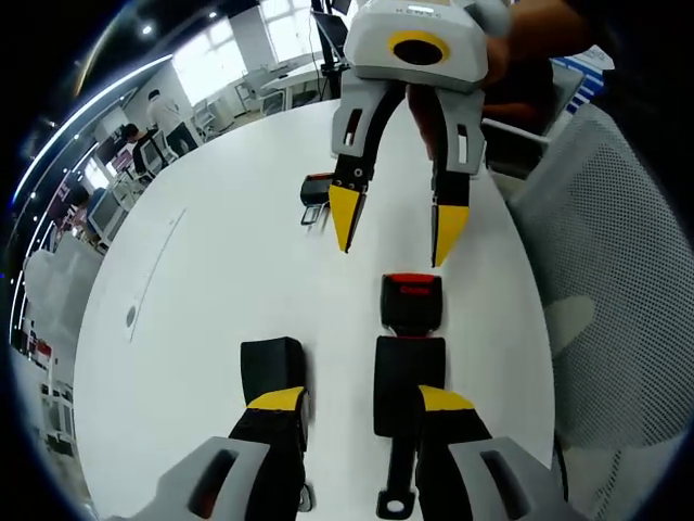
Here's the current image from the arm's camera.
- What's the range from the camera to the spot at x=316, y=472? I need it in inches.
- About 5.4 in
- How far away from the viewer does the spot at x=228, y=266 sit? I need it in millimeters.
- About 258 mm
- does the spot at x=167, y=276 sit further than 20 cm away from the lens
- Yes
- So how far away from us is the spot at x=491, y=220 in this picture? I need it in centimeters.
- About 22.9 cm
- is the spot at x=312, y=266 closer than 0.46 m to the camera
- Yes
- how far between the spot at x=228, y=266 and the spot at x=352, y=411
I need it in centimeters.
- About 22.2 cm
